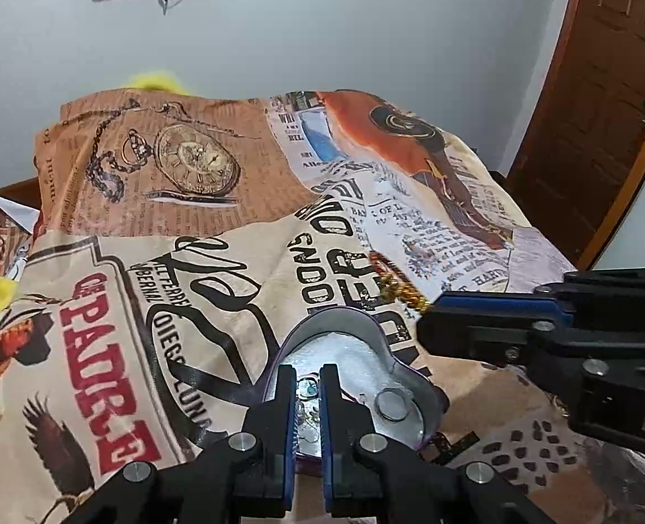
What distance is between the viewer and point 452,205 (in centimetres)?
47.3

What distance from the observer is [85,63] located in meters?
0.829

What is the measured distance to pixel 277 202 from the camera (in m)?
0.456

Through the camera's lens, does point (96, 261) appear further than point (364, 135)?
No

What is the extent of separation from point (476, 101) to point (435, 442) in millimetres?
1942

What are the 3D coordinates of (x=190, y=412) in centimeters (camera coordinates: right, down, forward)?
(-7.5, 8.5, 17.1)

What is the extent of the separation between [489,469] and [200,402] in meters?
0.162

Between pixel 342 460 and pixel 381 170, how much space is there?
1.342 feet

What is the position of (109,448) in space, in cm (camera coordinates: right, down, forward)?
(-11.3, 9.7, 13.6)

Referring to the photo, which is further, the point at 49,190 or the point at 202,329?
the point at 49,190

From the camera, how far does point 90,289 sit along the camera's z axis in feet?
0.676

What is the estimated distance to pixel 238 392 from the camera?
189 mm

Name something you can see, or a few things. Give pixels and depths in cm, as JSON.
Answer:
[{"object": "newspaper-print bedspread", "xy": [131, 286], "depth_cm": 22.2}]

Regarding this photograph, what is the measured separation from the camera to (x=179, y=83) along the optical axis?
3.472 ft

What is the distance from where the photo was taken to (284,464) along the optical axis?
70mm

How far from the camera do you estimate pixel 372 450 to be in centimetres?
7.2

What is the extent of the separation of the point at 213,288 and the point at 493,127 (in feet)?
6.929
